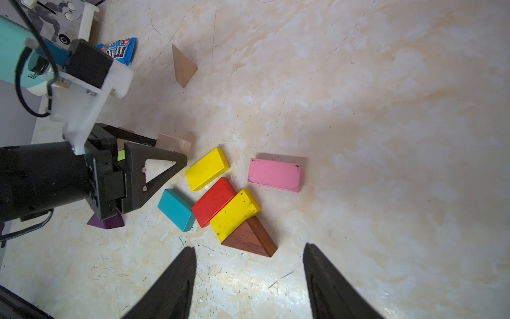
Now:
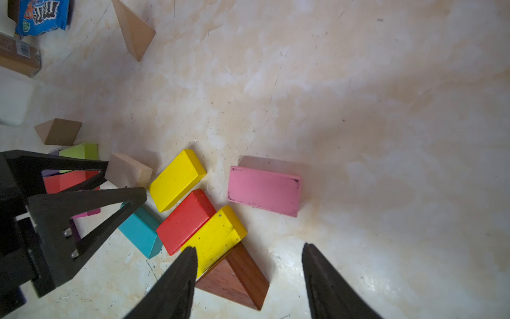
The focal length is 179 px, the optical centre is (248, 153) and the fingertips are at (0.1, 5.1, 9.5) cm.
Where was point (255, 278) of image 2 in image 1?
[267, 239]
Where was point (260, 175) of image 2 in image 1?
[272, 164]
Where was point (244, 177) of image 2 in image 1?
[260, 166]
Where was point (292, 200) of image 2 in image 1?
[294, 180]
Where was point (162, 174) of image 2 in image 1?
[197, 163]
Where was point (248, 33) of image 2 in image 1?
[265, 70]
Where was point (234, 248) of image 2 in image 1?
[251, 218]
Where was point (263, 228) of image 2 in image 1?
[273, 205]
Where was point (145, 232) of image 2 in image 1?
[181, 211]
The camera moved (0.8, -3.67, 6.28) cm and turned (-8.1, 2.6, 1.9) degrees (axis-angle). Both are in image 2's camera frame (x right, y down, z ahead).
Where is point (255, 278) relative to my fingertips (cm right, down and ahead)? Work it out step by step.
Same point in image 1: (267, 239)
Lens distortion: small
With the camera's turn undone = (267, 239) rotated by (8.1, -2.6, -1.9) degrees = (260, 209)
Shift in y = 209 − 278 = -69 px
Pixels from centre = 209 − 153 = 56 px
Depth = (focal length × move down − pixels from centre × move ahead) ÷ shift = (179 × (-3.67) − 56 × 6.28) ÷ (-69) = (-656.93 − 351.68) ÷ (-69) = -1008.61 ÷ (-69) = 14.6 cm
Right of the camera ≈ 0.6 cm
Down from the camera ≈ 9.5 cm
From the fingertips = (right, down, depth) − fingertips = (0.6, 9.5, 14.6) − (0.1, 5.1, 9.5) = (0.5, 4.4, 5.1) cm
Between the fingers? no
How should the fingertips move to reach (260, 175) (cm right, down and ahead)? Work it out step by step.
Same point in image 1: (272, 164)
Lens distortion: small
With the camera's turn undone = (272, 164) rotated by (8.1, -2.6, -1.9) degrees = (264, 138)
Shift in y = 138 − 175 = -37 px
Pixels from centre = 138 − 153 = -15 px
Depth = (focal length × move down − pixels from centre × move ahead) ÷ shift = (179 × (-3.67) − (-15) × 6.28) ÷ (-37) = (-656.93 − (-94.2)) ÷ (-37) = -562.73 ÷ (-37) = 15.2 cm
Right of the camera = (x − centre x) × depth ÷ focal length = (260 − 248) × 15.2 ÷ 179 = 1.0 cm
Down from the camera = (y − centre y) × depth ÷ focal length = (175 − 153) × 15.2 ÷ 179 = 1.9 cm
From the fingertips = (right, down, depth) − fingertips = (1.0, 1.9, 15.2) − (0.1, 5.1, 9.5) = (0.9, -3.2, 5.7) cm
Between the fingers? no
